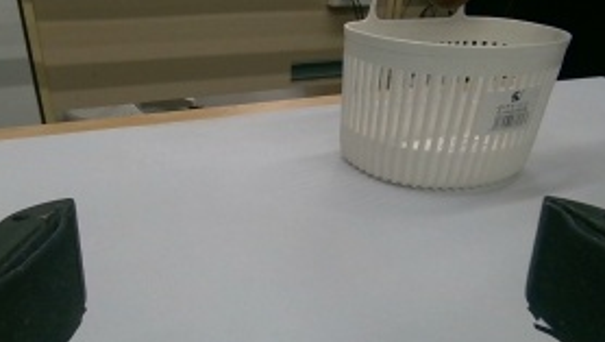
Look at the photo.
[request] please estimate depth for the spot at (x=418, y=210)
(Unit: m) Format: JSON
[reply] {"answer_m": 0.321}
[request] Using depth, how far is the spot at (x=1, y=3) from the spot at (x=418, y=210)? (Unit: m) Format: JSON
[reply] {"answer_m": 1.272}
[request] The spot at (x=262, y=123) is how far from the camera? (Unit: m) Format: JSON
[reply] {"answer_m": 0.458}
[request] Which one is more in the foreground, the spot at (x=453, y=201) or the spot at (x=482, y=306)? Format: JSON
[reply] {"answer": "spot at (x=482, y=306)"}
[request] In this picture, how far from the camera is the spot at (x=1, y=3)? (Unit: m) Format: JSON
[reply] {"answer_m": 1.148}
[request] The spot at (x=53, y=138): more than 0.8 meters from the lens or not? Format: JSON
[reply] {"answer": false}
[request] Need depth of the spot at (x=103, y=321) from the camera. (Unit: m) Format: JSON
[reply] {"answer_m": 0.207}
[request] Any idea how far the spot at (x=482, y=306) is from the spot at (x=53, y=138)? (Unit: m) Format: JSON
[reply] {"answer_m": 0.359}
